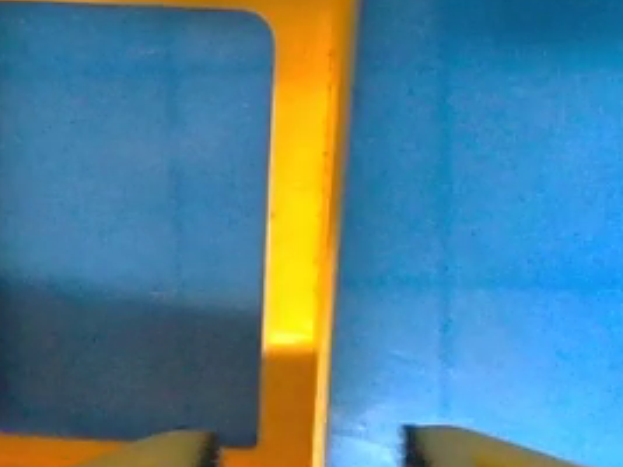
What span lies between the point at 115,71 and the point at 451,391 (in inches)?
2.82

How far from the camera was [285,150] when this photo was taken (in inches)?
5.34

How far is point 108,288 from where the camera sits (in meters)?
0.14

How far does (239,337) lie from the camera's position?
0.15m

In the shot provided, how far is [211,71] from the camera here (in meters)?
0.13

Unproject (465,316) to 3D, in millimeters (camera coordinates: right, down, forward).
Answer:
(24, 12, 142)

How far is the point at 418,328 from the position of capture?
0.14 metres

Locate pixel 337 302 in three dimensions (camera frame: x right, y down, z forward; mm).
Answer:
(4, 10, 143)

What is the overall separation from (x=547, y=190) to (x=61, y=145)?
7.3 centimetres

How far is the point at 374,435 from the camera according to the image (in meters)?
0.15

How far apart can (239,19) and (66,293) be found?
2.01 inches

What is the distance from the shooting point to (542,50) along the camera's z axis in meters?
0.13

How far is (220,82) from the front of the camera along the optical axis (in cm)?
13.5

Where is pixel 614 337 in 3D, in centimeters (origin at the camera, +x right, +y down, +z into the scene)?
(4.6, 1.5, 14.1)

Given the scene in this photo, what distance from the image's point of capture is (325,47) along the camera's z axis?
0.428ft

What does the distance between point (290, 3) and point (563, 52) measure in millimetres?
40

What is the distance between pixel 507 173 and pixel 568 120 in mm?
12
